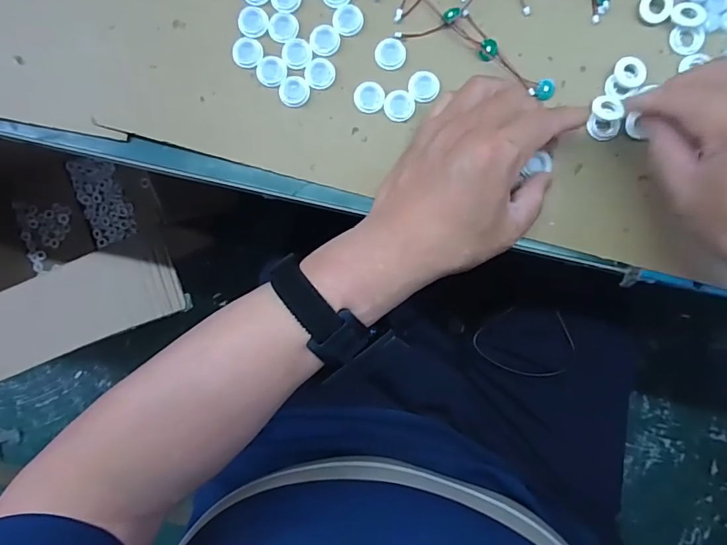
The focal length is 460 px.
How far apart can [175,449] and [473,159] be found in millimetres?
245

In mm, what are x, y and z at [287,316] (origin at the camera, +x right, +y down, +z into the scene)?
(-46, 27, 283)

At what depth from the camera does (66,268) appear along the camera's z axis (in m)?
0.812

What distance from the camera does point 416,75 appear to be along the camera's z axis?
13.56 inches

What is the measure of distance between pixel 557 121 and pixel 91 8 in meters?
0.355

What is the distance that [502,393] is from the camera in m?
0.465

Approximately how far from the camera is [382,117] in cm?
34.9

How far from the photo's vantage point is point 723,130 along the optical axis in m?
0.244

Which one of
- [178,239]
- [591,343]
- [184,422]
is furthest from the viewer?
[178,239]

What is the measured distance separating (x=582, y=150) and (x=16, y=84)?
43.9 cm

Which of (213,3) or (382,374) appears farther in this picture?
(382,374)

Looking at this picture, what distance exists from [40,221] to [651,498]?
1.504 metres

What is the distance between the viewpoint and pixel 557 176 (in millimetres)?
343

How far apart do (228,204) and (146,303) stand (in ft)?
0.849

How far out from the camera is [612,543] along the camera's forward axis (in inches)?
18.47

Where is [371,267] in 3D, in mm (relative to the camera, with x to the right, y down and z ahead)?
(5, -3, 285)

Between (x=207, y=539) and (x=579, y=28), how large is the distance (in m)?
0.472

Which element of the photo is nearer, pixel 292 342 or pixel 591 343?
pixel 292 342

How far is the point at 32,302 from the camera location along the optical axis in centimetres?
79.1

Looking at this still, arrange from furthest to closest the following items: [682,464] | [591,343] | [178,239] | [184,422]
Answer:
[682,464] → [178,239] → [591,343] → [184,422]

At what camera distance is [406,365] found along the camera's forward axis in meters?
0.460

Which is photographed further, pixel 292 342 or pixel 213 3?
pixel 213 3

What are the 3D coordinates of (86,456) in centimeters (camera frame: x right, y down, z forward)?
(-15.8, 10.4, 26.2)
